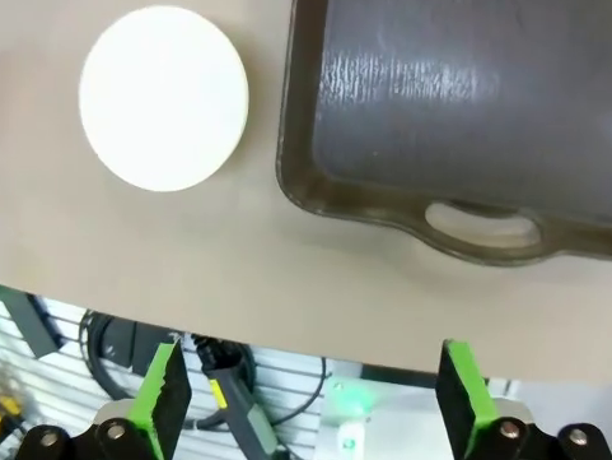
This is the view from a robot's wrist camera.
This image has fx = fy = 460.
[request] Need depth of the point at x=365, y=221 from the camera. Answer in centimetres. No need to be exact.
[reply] I'd estimate 30 centimetres.
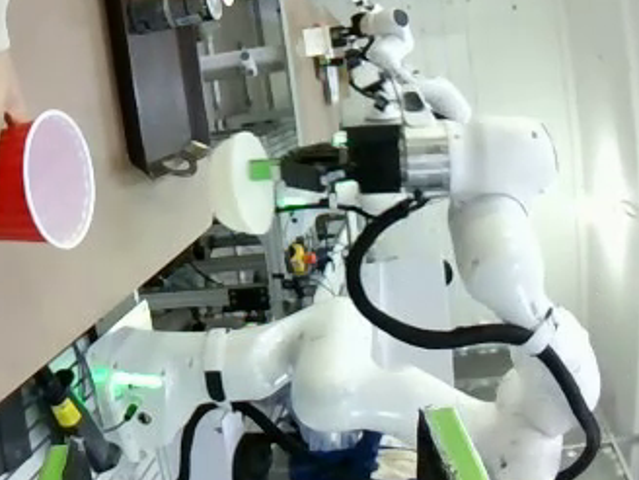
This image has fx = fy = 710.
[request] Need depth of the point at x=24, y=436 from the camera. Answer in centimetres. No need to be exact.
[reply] I'd estimate 79 centimetres.
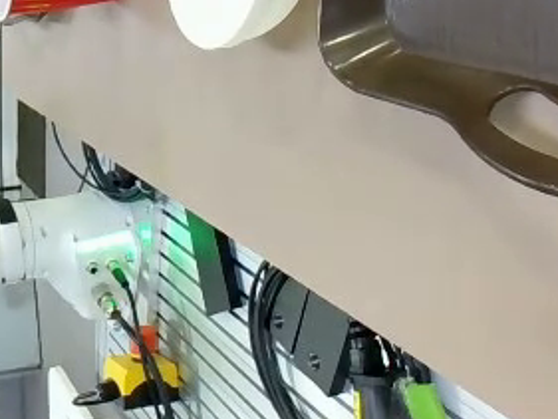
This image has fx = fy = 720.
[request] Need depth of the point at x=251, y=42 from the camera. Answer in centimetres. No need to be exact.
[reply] I'd estimate 44 centimetres.
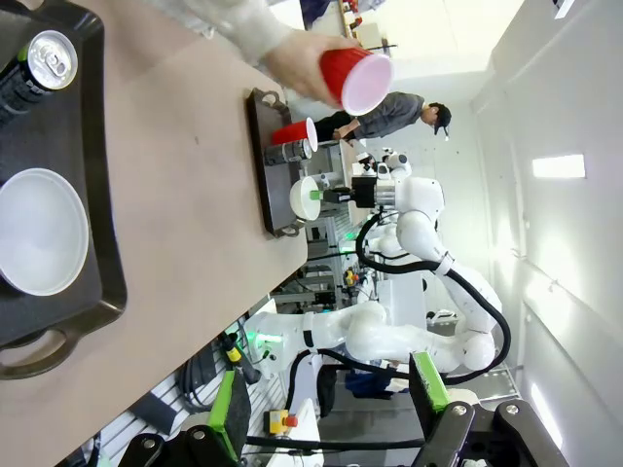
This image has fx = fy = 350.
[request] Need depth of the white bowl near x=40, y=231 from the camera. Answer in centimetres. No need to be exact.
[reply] I'd estimate 29 centimetres.
